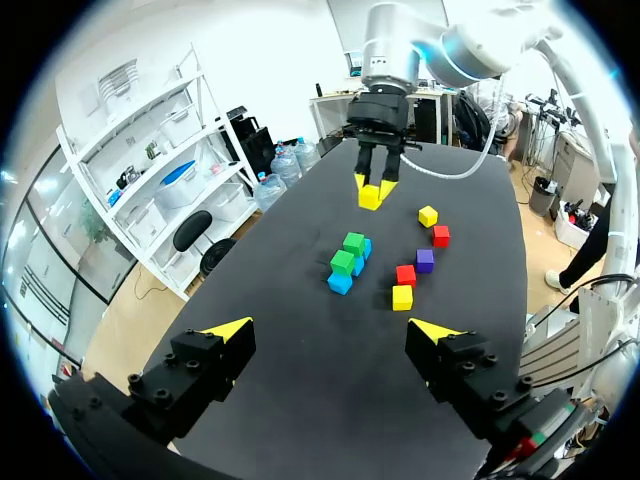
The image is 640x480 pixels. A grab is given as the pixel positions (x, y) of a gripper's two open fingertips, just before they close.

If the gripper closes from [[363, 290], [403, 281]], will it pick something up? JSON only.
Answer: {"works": false, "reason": "misses"}

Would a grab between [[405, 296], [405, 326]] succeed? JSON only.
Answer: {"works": false, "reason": "finger_hits_object"}

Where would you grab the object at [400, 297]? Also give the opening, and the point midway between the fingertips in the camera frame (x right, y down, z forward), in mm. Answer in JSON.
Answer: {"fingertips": [[386, 301], [417, 300]], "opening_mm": 52, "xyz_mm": [118, 93, 322]}

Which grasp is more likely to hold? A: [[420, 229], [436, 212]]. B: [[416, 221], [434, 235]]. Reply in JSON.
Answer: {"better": "A", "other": "slips"}

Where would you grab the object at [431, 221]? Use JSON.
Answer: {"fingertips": [[415, 226], [439, 214]]}

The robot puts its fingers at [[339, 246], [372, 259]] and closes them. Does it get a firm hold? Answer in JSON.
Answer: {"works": true}

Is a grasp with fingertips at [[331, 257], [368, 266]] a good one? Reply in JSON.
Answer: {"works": true}

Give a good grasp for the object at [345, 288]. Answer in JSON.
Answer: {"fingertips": [[327, 268], [366, 262]]}

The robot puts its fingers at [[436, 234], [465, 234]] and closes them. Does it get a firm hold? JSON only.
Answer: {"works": false, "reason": "finger_hits_object"}

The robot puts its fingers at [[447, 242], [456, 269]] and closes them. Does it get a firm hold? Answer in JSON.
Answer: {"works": false, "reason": "finger_hits_object"}

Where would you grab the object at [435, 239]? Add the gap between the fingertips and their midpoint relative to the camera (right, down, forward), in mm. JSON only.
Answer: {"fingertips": [[427, 239], [451, 240]], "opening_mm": 52, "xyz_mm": [220, -9, 382]}

